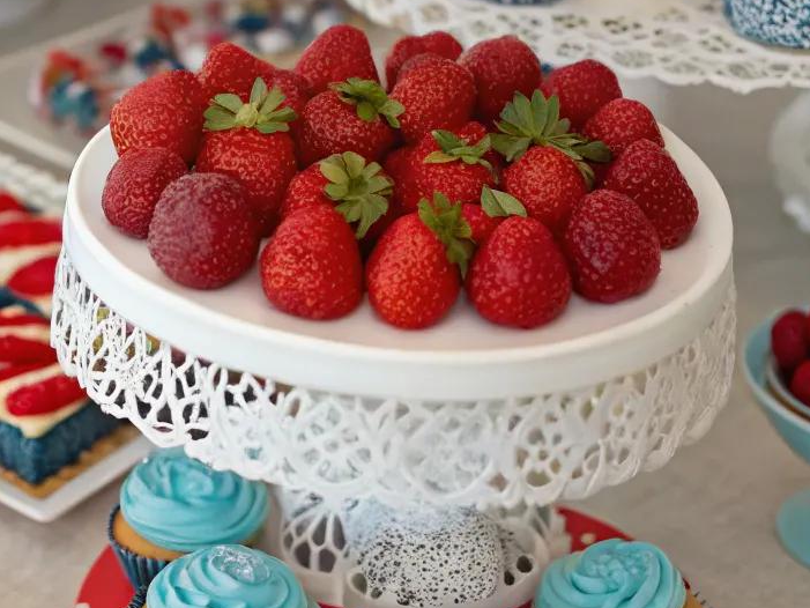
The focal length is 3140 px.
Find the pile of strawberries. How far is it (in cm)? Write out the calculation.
Location: (401, 178)
Endpoints: (113, 168), (693, 200)
Size in pixels = √((693 − 113)² + (200 − 168)²) = 581 px
Physical size ≈ 21.6 cm
Distance from the camera = focal length × physical size ÷ size in pixels = 3140 × 21.6 ÷ 581 = 116.7 cm
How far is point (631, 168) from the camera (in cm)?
116.9
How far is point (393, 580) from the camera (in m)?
1.268
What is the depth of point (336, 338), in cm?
112.2
